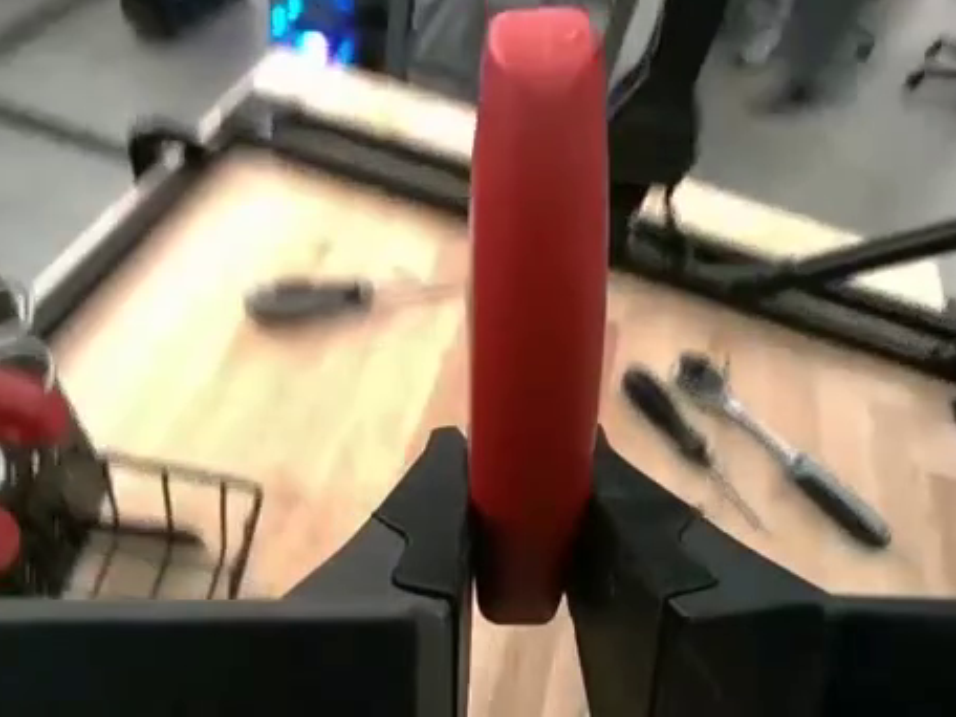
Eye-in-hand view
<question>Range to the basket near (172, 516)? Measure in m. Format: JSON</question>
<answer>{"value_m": 0.428}</answer>
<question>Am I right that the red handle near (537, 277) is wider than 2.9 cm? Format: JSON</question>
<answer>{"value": false}</answer>
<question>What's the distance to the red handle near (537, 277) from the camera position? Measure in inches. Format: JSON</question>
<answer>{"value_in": 2.6}</answer>
